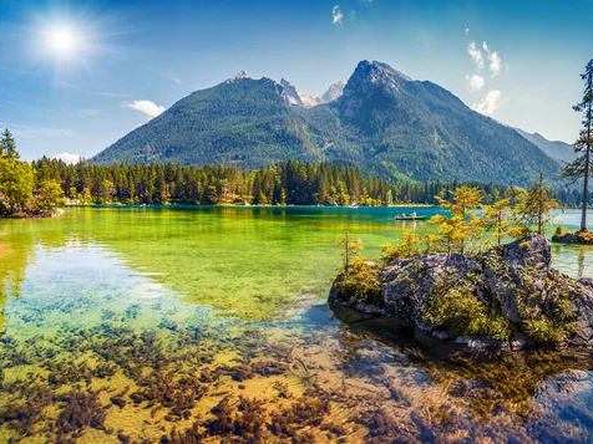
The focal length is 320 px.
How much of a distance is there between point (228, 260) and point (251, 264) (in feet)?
9.04

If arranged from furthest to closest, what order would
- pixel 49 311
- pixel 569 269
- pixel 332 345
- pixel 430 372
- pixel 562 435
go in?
pixel 569 269 → pixel 49 311 → pixel 332 345 → pixel 430 372 → pixel 562 435

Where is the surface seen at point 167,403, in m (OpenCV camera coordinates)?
(-3.50, 4.91, 8.63)

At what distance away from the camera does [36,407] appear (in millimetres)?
8282

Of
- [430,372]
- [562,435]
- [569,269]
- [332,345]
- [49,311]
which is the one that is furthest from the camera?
[569,269]

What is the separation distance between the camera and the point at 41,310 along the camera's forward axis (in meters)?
15.9

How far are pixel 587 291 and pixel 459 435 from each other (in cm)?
1047

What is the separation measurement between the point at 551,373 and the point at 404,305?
585 centimetres

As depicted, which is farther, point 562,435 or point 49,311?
point 49,311

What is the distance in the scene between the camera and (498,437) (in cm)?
773

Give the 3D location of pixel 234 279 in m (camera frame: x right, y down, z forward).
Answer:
(-4.44, 4.09, 22.93)

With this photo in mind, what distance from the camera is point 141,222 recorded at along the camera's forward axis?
228 ft

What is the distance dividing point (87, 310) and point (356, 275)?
14.1m

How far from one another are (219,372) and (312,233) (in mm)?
43199

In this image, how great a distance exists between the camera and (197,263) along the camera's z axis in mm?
28271

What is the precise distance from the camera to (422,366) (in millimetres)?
11091

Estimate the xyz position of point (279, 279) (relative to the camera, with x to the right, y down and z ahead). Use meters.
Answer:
(-1.25, 4.09, 23.09)

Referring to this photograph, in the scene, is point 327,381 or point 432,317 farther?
point 432,317

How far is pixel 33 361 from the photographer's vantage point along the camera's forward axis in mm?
10811

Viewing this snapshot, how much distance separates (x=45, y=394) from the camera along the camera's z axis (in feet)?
29.1

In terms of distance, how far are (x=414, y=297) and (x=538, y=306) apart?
4.61 metres

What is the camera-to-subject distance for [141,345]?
1232 cm

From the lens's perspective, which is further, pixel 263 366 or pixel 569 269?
pixel 569 269
